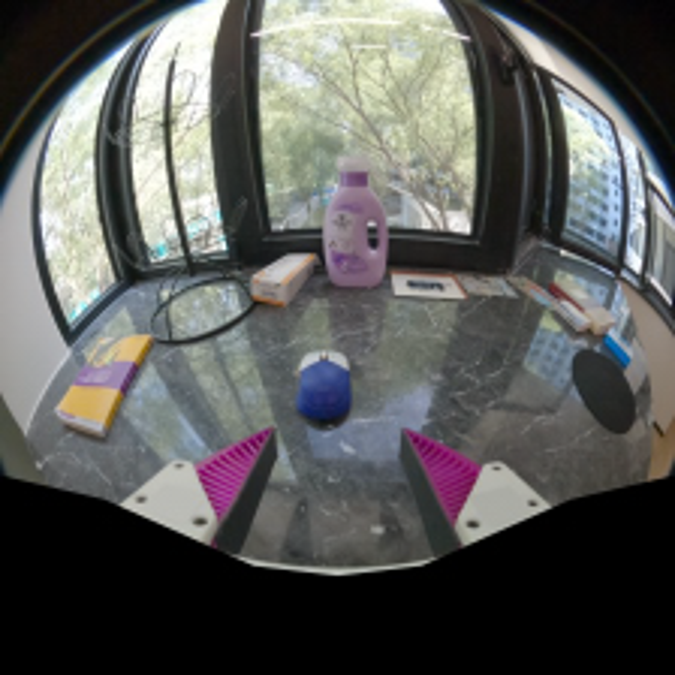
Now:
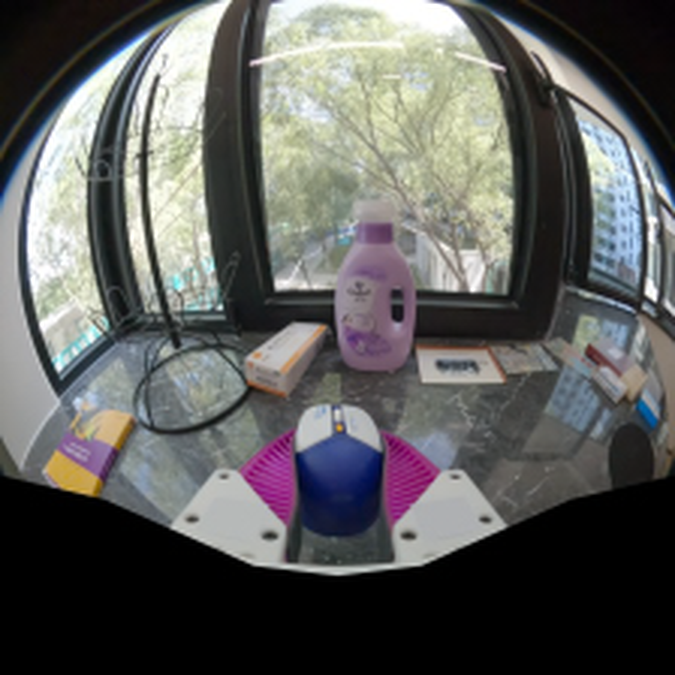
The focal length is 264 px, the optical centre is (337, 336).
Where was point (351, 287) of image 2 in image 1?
[335, 219]
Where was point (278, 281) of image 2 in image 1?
[274, 225]
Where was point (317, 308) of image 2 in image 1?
[308, 242]
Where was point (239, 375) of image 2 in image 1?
[245, 292]
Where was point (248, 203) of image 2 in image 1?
[251, 159]
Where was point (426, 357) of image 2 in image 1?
[399, 278]
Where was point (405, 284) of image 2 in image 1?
[378, 218]
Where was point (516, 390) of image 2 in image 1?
[477, 305]
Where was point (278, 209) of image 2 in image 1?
[275, 164]
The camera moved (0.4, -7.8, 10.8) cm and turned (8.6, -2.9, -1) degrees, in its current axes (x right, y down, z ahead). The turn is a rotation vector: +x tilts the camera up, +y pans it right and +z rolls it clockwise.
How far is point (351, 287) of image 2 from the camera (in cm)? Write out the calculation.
Same point in image 1: (335, 219)
Lens distortion: too large to triangulate
Depth by eye ≈ 38.7 cm
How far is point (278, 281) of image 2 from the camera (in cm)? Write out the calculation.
Same point in image 1: (274, 225)
Lens distortion: too large to triangulate
Depth by eye ≈ 56.9 cm
